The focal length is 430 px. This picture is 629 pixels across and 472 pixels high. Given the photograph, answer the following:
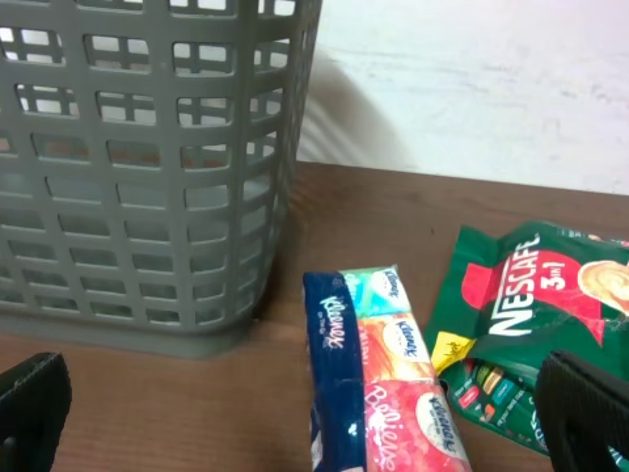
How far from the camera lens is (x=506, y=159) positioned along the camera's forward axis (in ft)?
1.969

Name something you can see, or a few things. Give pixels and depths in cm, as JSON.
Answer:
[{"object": "green Nescafe bag", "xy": [585, 327], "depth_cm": 26.6}, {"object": "Kleenex tissue pack", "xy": [379, 374], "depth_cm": 23.7}]

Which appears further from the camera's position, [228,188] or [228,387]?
[228,387]

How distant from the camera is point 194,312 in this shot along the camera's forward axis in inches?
10.47

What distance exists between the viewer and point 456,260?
39.4 centimetres

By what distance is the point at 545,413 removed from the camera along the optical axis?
0.080 metres

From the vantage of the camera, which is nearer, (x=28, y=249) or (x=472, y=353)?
(x=28, y=249)

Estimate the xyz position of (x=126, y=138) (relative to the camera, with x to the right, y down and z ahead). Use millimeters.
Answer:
(-83, -43, 185)

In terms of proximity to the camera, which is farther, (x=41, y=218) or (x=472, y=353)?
(x=472, y=353)

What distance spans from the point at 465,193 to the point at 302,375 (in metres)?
0.381

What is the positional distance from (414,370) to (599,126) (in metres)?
0.507

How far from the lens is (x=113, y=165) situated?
195 millimetres

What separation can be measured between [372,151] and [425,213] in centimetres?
13.9

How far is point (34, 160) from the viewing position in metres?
0.197

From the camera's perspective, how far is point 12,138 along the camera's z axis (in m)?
0.192

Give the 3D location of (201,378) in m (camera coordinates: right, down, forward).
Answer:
(-0.079, 0.099, 0.294)

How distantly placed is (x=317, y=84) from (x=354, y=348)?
41.3 cm

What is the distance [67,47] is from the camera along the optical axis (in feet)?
0.542
